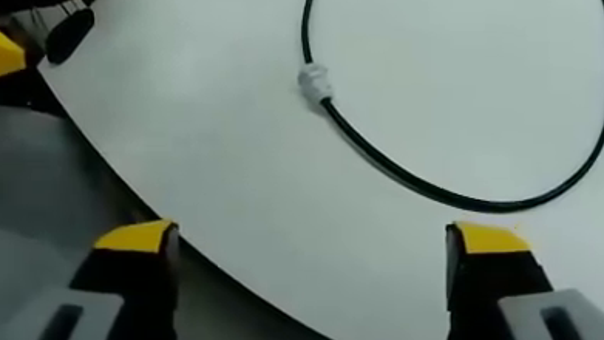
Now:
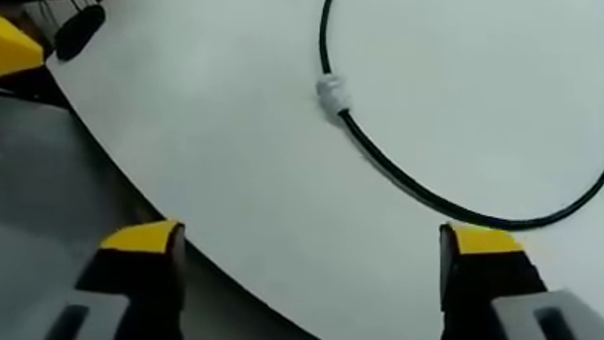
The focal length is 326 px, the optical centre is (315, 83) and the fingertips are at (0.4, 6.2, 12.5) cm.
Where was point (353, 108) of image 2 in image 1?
[335, 97]
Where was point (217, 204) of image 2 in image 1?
[207, 202]
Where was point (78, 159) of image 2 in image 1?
[72, 164]
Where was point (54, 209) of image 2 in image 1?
[49, 211]
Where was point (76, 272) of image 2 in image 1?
[70, 273]
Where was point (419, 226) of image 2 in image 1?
[408, 212]
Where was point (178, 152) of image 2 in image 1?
[168, 151]
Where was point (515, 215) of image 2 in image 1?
[501, 196]
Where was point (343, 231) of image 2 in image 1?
[330, 218]
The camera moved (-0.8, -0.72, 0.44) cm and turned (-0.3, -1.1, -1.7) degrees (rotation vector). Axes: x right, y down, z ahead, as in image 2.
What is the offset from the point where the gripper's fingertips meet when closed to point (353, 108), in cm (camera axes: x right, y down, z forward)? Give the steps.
In image 1: (335, 97)
Lens distortion: too large to triangulate
Depth by eye ≈ 24.7 cm
Right of the camera = (x - centre x) × depth / focal length = (353 - 315) × 24.7 / 326 = 2.9 cm
Down from the camera = (y - centre y) × depth / focal length = (108 - 83) × 24.7 / 326 = 1.9 cm
From the fingertips = (right, down, depth) - fingertips = (2.9, 1.9, 24.7) - (0.4, 6.2, 12.5) = (2.5, -4.3, 12.2) cm
If I closed now, would that point be between the fingertips? no
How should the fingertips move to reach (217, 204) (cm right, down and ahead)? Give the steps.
In image 1: (207, 202)
Lens distortion: too large to triangulate
Depth by eye ≈ 22.0 cm
Right of the camera ≈ -7.2 cm
Down from the camera ≈ 8.9 cm
From the fingertips = (right, down, depth) - fingertips = (-7.2, 8.9, 22.0) - (0.4, 6.2, 12.5) = (-7.6, 2.7, 9.5) cm
If I closed now, would that point be between the fingertips? no
